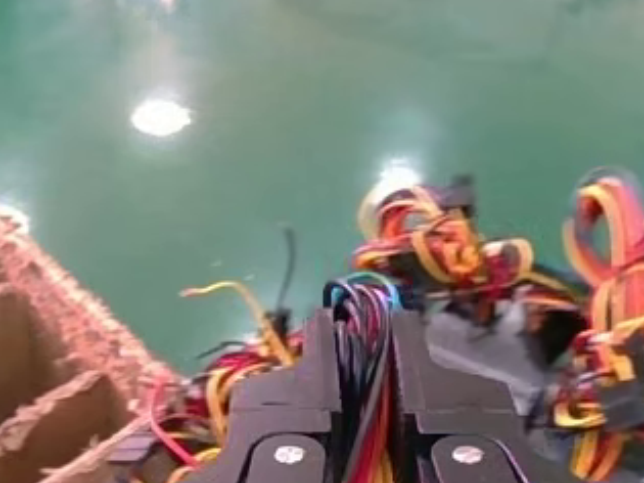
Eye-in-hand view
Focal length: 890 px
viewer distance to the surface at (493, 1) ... 3.88 m
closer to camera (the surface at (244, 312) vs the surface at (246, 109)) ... the surface at (244, 312)
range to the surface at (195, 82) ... 3.03 m
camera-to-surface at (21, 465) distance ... 0.48 m
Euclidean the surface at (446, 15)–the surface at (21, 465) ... 3.44 m
